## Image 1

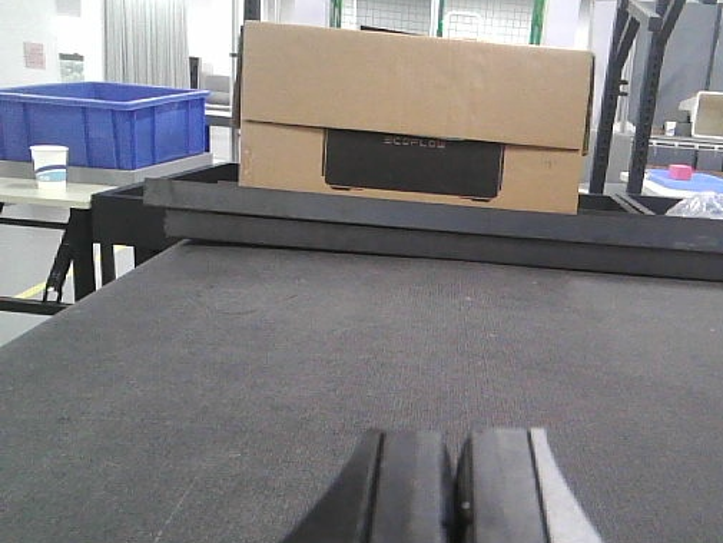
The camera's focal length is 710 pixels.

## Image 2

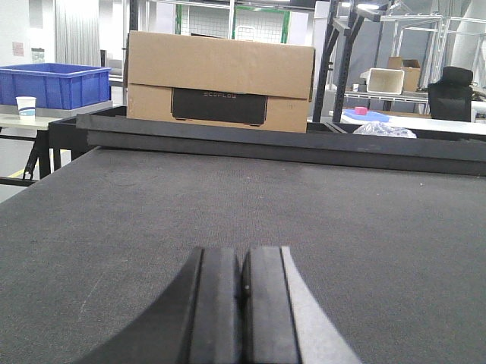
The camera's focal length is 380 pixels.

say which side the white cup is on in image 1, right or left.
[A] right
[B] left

[B] left

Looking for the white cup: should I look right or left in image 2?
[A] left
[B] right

[A] left

